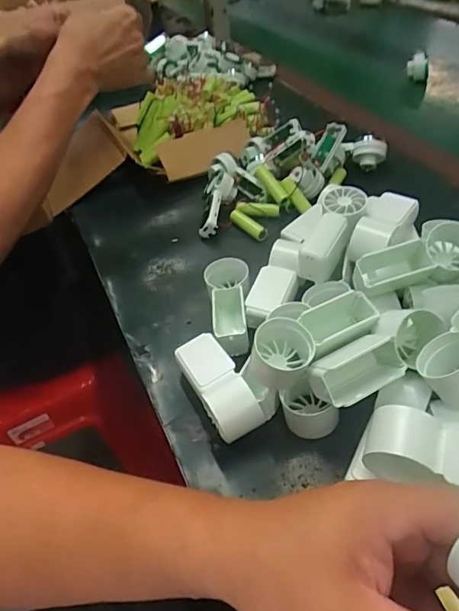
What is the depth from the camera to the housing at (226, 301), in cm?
40.9
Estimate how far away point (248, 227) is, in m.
0.497
